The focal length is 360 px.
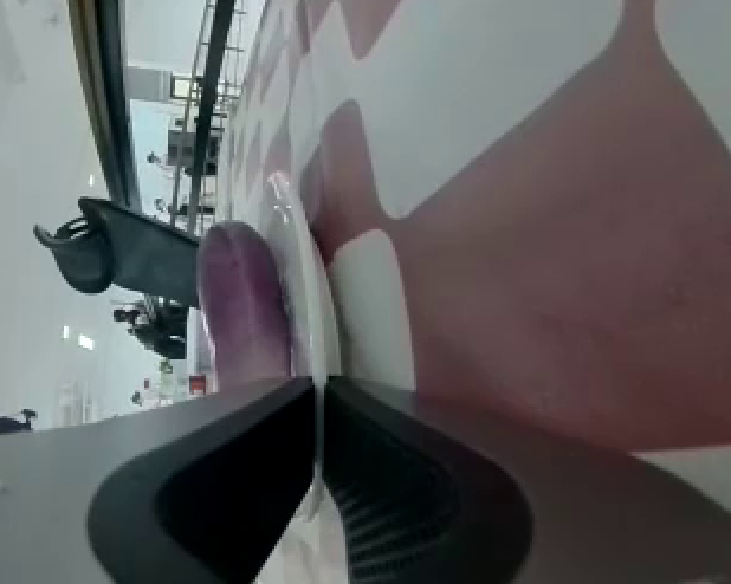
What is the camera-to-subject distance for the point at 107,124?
0.545 meters

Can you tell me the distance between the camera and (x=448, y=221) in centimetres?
8.6

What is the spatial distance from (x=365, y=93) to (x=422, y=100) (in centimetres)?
4.0

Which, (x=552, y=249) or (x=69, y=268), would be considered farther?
(x=69, y=268)

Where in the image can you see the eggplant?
(235, 294)

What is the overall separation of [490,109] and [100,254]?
3.422 ft

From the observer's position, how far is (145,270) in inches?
34.95

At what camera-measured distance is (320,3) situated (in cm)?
16.6

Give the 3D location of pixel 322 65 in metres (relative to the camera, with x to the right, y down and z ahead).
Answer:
(-0.021, -0.119, 0.162)

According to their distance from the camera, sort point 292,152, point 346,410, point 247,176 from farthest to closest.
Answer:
point 247,176, point 292,152, point 346,410

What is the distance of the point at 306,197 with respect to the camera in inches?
7.23

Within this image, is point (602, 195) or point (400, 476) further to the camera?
point (400, 476)

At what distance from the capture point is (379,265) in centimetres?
11.6

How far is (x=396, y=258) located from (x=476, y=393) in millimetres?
45

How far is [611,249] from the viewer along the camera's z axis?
51 mm

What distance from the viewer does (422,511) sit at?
0.075 metres

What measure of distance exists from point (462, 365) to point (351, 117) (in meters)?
0.105

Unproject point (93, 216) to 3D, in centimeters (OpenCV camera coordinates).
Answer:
(-63.4, -15.2, 68.7)
